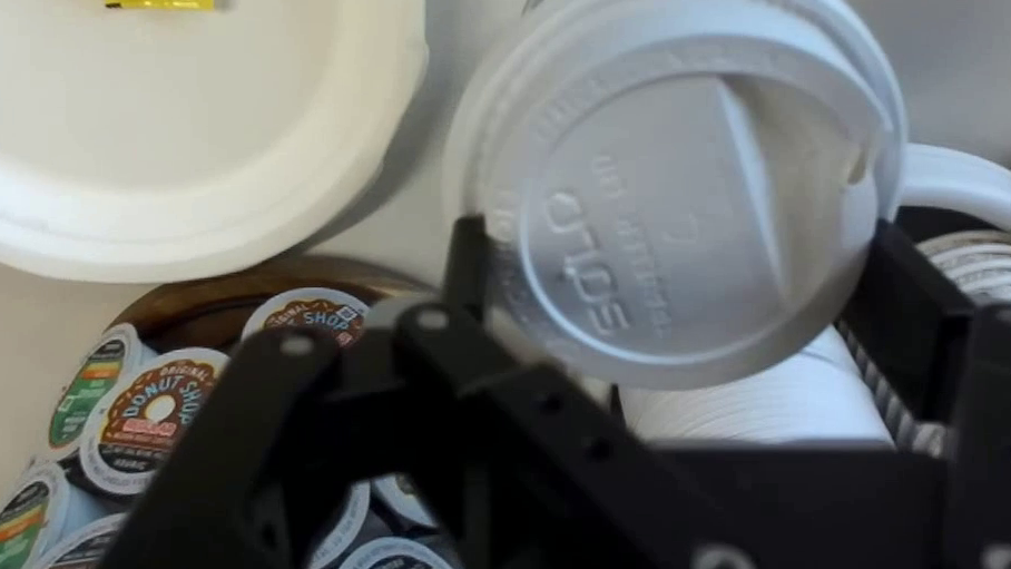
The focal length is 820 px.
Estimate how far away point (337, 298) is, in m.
0.30
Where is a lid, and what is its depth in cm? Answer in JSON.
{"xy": [678, 158], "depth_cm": 14.6}
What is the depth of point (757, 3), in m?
0.14
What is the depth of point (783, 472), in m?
0.09
